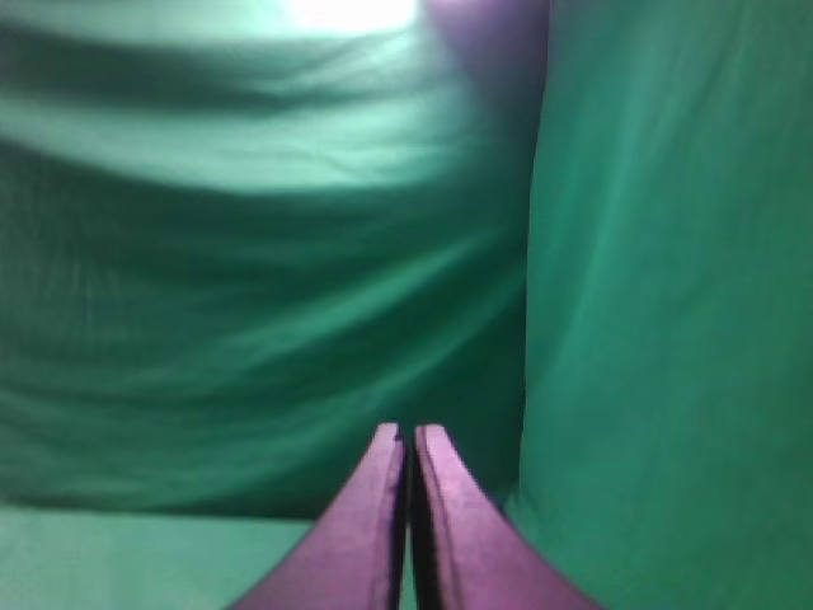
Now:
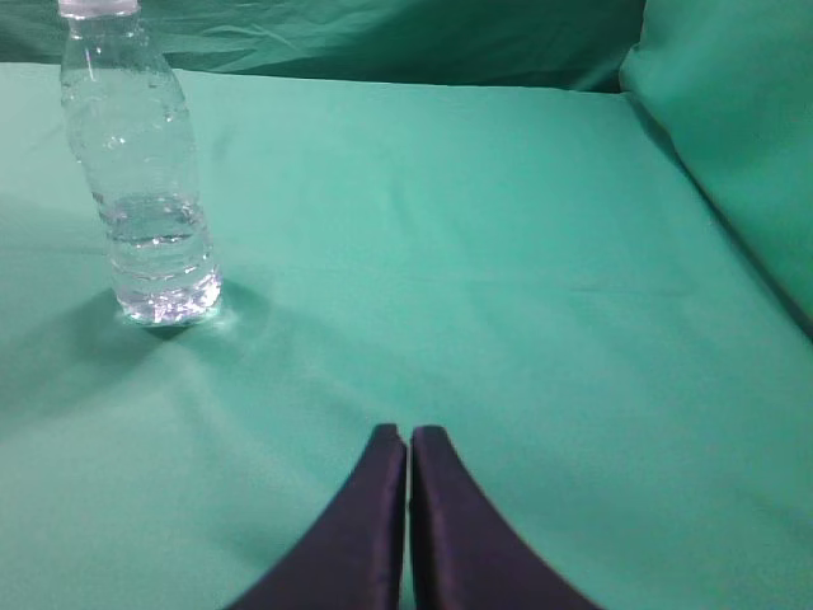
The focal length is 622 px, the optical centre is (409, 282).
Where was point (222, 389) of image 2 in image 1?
out of view
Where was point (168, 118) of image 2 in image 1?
out of view
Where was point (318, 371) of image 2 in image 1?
out of view
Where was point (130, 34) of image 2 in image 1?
out of view
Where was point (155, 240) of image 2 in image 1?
out of view
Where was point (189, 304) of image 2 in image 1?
out of view
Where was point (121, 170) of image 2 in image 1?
out of view
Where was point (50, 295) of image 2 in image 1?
out of view
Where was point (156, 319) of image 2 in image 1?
out of view
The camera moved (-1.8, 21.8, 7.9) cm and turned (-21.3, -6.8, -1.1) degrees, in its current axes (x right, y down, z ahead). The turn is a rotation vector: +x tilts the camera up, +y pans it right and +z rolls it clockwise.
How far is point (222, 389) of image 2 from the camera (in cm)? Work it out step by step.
Match in image 1: out of view, so can't triangulate
Depth ≈ 30.6 cm
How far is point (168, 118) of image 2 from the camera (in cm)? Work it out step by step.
Match in image 1: out of view, so can't triangulate
Depth ≈ 27.6 cm
